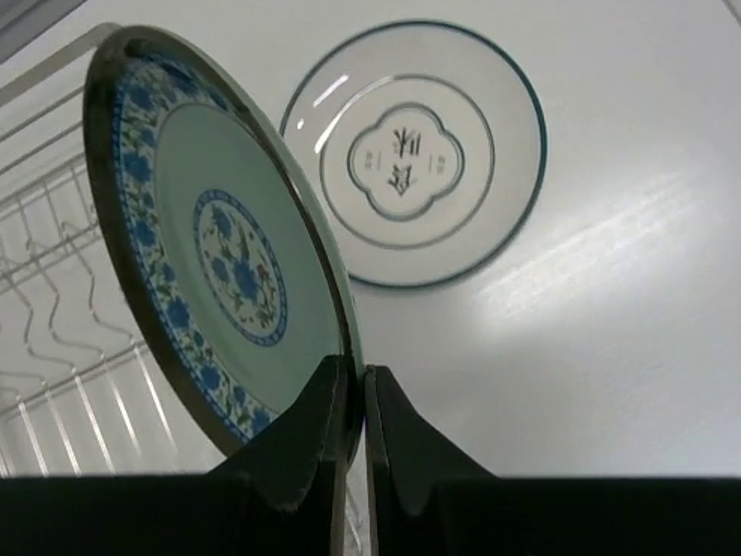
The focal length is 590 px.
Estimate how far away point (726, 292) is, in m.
0.392
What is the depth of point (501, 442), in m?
0.422
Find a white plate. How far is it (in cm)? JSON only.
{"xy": [414, 128], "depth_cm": 45.4}
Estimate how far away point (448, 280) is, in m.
0.437
